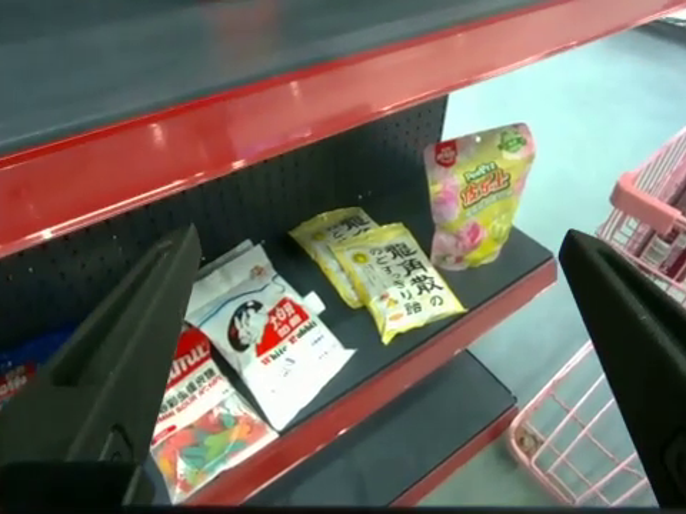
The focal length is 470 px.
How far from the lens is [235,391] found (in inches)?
21.16

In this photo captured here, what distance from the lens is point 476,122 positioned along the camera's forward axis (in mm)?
2140

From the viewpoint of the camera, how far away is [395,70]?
0.293 meters

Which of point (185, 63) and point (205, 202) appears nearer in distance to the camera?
point (185, 63)

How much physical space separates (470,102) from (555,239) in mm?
1024

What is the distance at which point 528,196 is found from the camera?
1.719 m

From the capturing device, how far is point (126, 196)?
23.4cm

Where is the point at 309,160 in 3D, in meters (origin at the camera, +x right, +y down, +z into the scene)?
(-0.050, -0.143, 0.709)

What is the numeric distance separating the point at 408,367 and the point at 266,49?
454mm

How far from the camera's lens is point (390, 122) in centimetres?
76.2

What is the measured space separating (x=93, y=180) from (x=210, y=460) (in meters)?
0.380

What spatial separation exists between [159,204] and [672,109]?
2.545 meters

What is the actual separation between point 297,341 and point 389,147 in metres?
0.383

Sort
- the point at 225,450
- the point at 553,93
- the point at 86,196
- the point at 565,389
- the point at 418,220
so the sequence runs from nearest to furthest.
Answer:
the point at 86,196 < the point at 225,450 < the point at 418,220 < the point at 565,389 < the point at 553,93

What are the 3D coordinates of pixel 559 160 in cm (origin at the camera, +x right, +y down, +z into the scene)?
(88.6, -39.1, 190.3)

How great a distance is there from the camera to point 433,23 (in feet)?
0.996

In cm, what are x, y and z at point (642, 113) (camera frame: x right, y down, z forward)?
(142.2, -68.1, 220.4)

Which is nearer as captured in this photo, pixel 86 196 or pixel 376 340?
pixel 86 196

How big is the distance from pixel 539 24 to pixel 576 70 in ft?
8.378

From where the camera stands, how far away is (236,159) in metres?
0.257

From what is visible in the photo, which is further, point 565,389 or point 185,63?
point 565,389

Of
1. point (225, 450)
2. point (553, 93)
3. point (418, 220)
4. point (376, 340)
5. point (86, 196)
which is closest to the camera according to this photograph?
point (86, 196)

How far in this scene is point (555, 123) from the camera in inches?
83.09
